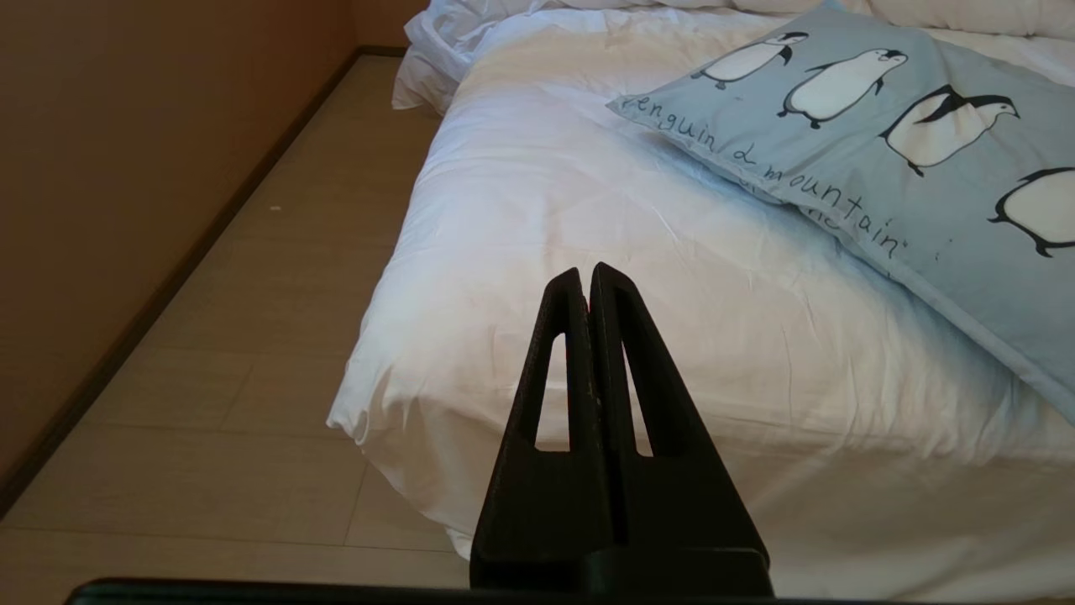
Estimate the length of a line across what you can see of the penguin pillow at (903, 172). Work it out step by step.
Real size ≈ 22.6 cm
Edges: (851, 249), (982, 56)
Apparent size = √((982 − 851)² + (249 − 56)²) = 233 px
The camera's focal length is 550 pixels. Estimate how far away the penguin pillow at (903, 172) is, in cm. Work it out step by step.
Depth = focal length × real size / apparent size = 550 × 22.6 / 233 = 53.3 cm
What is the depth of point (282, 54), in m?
1.823
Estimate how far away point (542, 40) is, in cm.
99.8
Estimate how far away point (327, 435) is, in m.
1.067
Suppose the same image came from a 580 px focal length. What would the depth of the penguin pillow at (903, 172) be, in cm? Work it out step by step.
Depth = focal length × real size / apparent size = 580 × 22.6 / 233 = 56.3 cm
